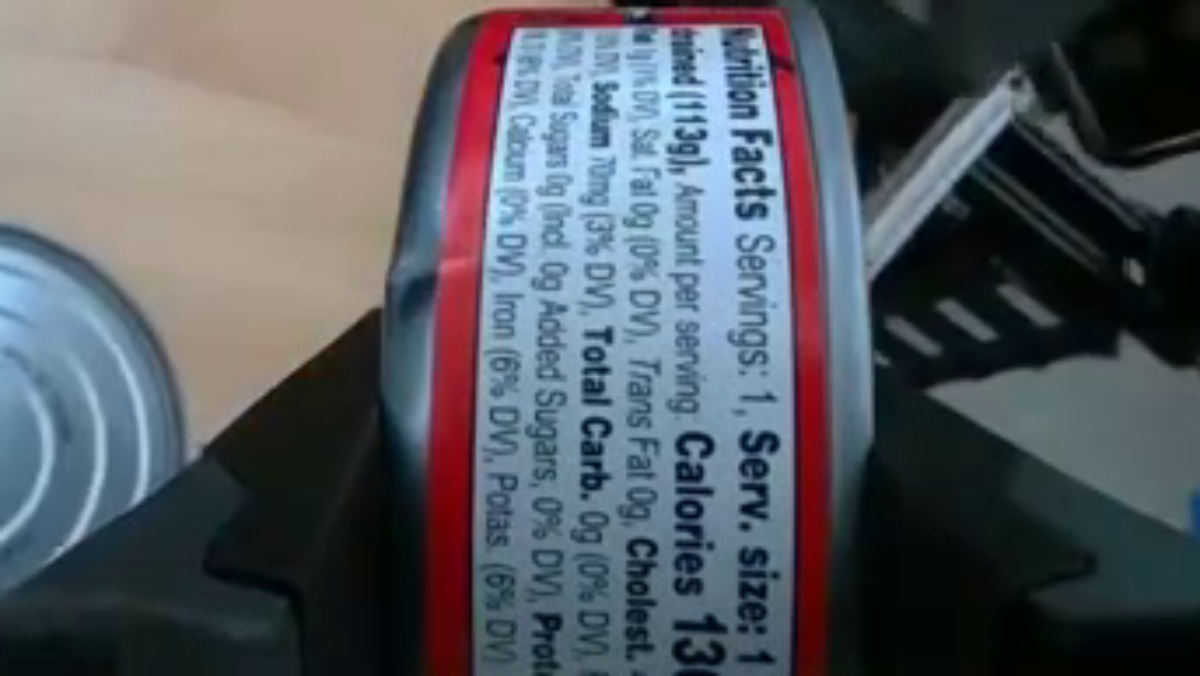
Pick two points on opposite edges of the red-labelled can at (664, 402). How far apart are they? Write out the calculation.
Physical size ≈ 3.4 cm
Edges: (386, 407), (869, 400)
Size in the image = √((869 - 386)² + (407 - 400)²) = 483 px
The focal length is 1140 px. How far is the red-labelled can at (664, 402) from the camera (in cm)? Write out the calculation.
Depth = focal length × physical size / size in the image = 1140 × 3.4 / 483 = 8.0 cm
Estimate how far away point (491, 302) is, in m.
0.08
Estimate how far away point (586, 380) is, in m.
0.08
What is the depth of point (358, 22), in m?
0.49
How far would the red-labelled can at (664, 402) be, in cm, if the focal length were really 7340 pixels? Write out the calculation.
Depth = focal length × physical size / size in the image = 7340 × 3.4 / 483 = 51.7 cm
